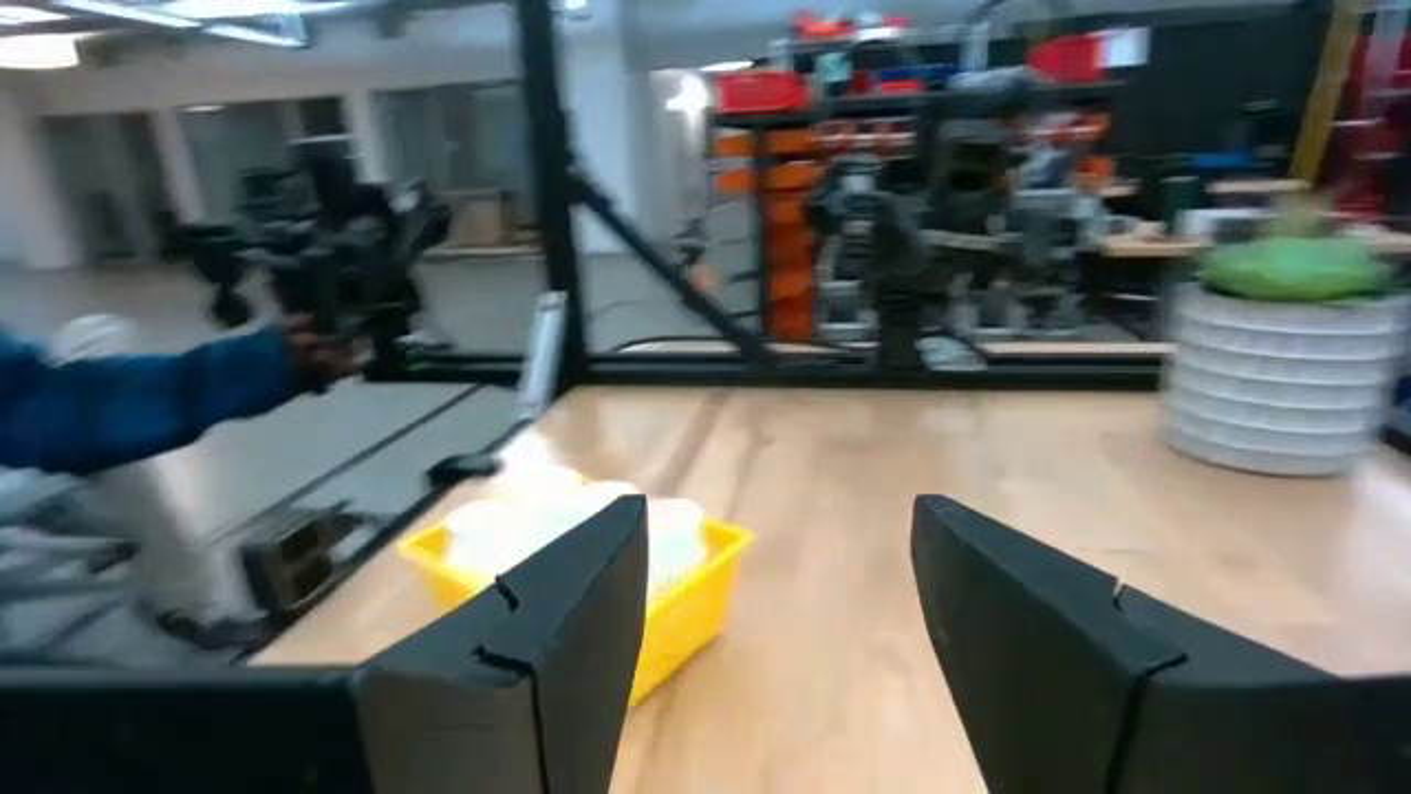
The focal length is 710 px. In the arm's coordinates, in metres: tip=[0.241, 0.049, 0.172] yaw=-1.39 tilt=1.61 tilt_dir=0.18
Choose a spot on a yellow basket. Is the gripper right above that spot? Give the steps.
Yellow basket: pixel (688, 609)
Spot straight below the gripper: below the image
Error right in the image: about -0.029 m
Error up in the image: about 0.191 m
Image right, in the arm's axes = (cos(yaw), sin(yaw)) = (cos(-1.39), sin(-1.39)) = (0.180, -0.984)
Image up, in the arm's axes = (-sin(yaw), cos(yaw)) = (0.984, 0.180)
Move = error right * image right + error up * image up = -0.029 * (0.180, -0.984) + 0.191 * (0.984, 0.180) = (0.183, 0.063) m
Target = tip + move = (0.241, 0.049) + (0.183, 0.063) = (0.424, 0.112) m
Length of the move = sqrt(0.183^2 + 0.063^2) = 0.194 m
Lined up (within 0.02 m)? 0.194 >= 0.02, so no
